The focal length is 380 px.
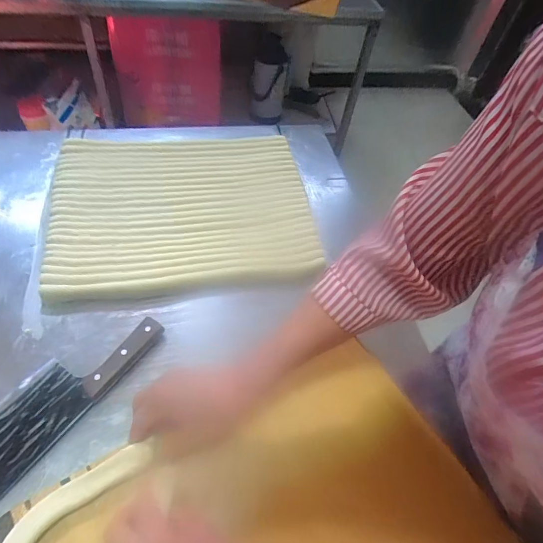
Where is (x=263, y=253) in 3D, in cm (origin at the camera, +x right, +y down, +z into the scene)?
(-1.3, -2.8, 58.7)

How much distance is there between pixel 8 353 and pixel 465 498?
0.56 metres

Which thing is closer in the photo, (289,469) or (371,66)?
(289,469)

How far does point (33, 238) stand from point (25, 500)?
0.35 meters

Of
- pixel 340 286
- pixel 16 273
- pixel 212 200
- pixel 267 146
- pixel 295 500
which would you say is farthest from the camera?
pixel 267 146

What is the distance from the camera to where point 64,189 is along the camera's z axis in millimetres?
618

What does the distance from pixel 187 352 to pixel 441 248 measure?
338 millimetres

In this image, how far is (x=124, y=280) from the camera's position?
52.8cm

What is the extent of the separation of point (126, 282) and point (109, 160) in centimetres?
27.8

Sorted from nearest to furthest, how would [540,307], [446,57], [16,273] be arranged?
[540,307] → [16,273] → [446,57]

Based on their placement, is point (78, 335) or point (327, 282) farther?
point (78, 335)

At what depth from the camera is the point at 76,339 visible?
0.48 m

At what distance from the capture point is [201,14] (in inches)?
50.94

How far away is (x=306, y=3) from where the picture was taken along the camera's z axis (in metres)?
1.23

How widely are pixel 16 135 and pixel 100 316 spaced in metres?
0.45

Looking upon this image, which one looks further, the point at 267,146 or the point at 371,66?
the point at 371,66

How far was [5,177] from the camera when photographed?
0.66 meters

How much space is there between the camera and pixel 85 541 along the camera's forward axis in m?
0.36

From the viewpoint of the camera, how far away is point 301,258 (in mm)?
590

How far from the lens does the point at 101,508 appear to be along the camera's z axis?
1.243 feet

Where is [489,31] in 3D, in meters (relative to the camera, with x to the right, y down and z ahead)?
(1.229, -1.356, 2.150)

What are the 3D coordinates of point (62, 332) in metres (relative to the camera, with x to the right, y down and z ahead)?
(-0.272, 0.079, 0.489)

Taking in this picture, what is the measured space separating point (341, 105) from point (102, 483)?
242.6 cm
